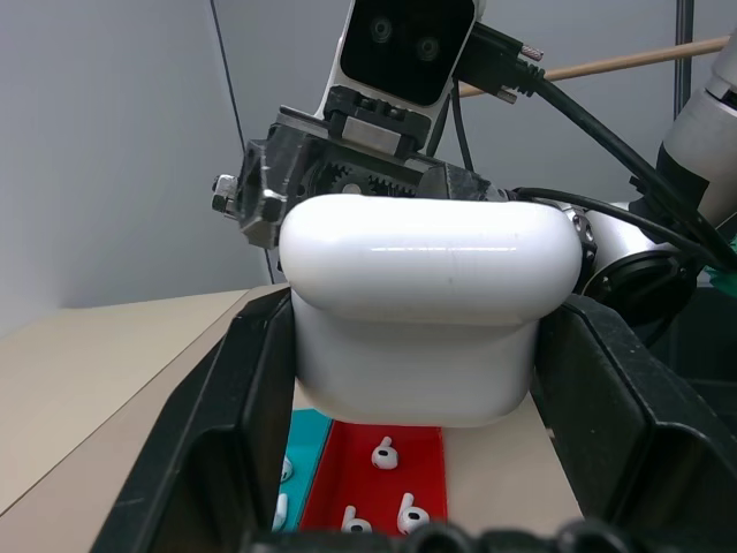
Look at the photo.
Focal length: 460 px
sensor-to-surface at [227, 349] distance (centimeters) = 7.3
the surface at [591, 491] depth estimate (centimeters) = 7.1
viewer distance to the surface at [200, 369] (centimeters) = 7.0
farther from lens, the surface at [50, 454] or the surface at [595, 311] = surface at [50, 454]
